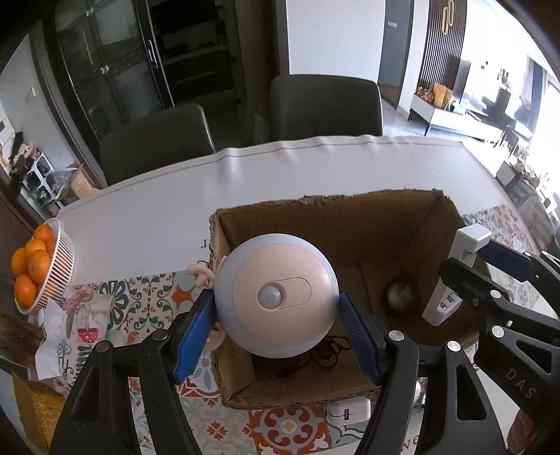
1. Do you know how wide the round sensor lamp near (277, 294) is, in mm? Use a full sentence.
For the round sensor lamp near (277, 294), the width is 66 mm.
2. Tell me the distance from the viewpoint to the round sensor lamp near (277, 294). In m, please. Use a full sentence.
From where the picture was taken, the round sensor lamp near (277, 294) is about 0.10 m away.
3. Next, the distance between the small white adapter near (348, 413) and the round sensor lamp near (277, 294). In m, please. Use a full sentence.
In the real scene, the small white adapter near (348, 413) and the round sensor lamp near (277, 294) are separated by 0.19 m, point to point.
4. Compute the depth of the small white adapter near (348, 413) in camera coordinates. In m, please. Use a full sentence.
The small white adapter near (348, 413) has a depth from the camera of 0.16 m.
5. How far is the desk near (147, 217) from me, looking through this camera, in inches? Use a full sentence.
The z-distance from the camera to the desk near (147, 217) is 15 in.
